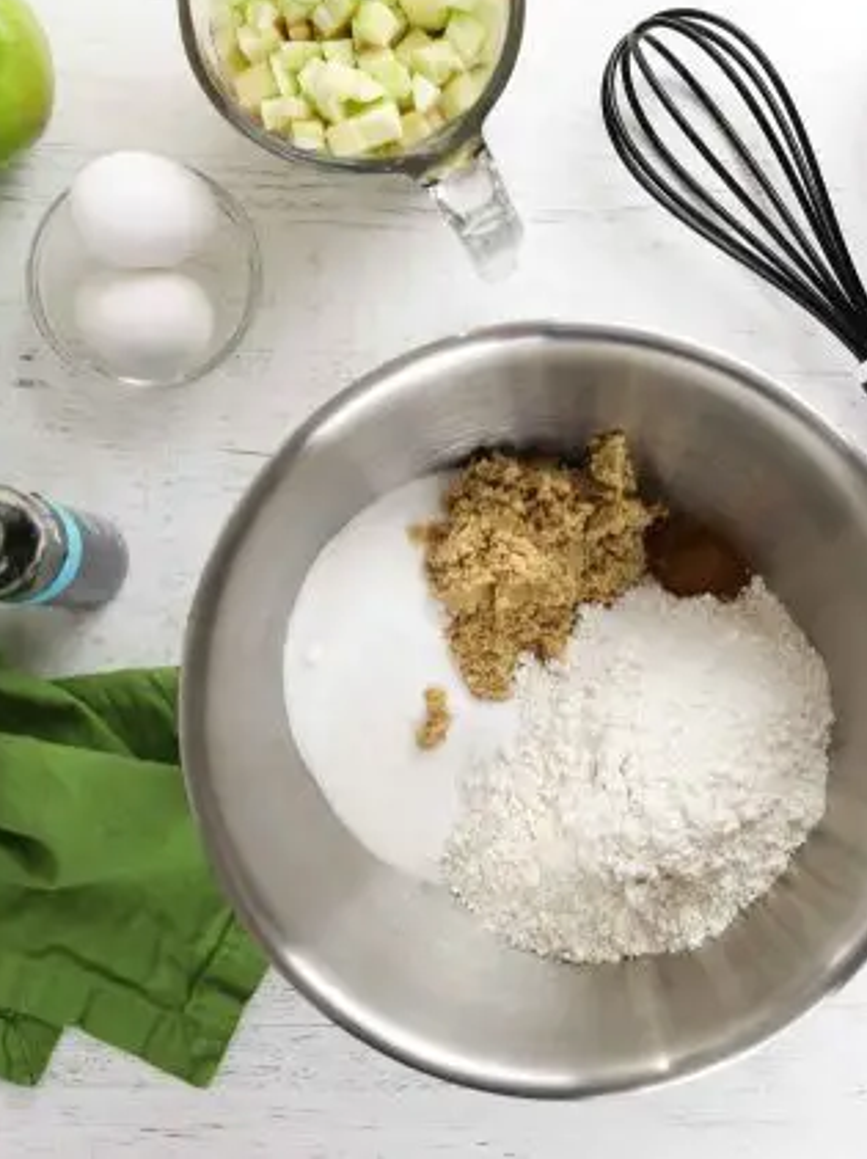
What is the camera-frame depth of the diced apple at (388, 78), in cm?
71.5
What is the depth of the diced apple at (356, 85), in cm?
70.7
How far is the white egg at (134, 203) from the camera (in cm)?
74.6
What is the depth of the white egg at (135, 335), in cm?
75.9
